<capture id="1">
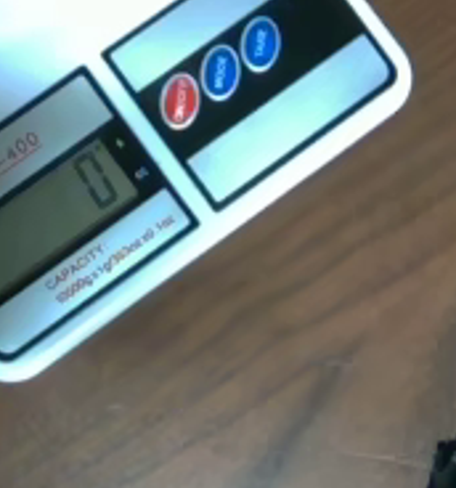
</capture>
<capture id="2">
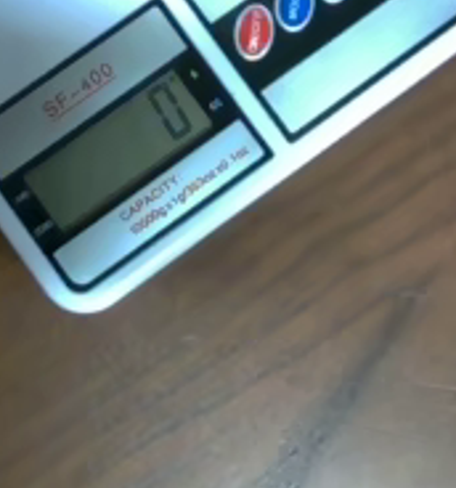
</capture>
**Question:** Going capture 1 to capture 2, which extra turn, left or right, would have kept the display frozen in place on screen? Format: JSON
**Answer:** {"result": "right"}

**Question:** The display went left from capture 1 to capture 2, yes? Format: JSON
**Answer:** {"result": "no"}

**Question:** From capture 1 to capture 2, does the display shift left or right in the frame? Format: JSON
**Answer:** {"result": "right"}

